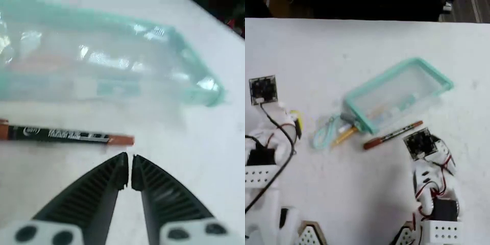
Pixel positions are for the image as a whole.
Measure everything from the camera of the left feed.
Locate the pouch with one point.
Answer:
(196,94)

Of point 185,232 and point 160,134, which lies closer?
point 185,232

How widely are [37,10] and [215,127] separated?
26.7cm

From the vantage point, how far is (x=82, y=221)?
0.086 metres

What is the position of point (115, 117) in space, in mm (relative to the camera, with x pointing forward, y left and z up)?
(254, 8, 6)

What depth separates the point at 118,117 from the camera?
0.256 meters

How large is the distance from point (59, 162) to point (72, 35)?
5.95 inches

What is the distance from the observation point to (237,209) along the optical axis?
27.6cm

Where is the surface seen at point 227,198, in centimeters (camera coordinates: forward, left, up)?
(27.8, -13.0, -9.4)

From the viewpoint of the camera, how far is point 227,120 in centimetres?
33.5

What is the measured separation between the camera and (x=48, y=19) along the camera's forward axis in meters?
0.270

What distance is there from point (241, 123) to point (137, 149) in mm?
196

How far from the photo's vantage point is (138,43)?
1.037 feet

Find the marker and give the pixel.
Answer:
[53,133]

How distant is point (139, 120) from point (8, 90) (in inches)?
5.30

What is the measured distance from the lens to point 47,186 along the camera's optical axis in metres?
0.199

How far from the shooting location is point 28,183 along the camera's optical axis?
19.5 cm

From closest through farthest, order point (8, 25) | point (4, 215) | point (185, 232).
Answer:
1. point (185, 232)
2. point (4, 215)
3. point (8, 25)

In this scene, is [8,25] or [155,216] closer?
[155,216]
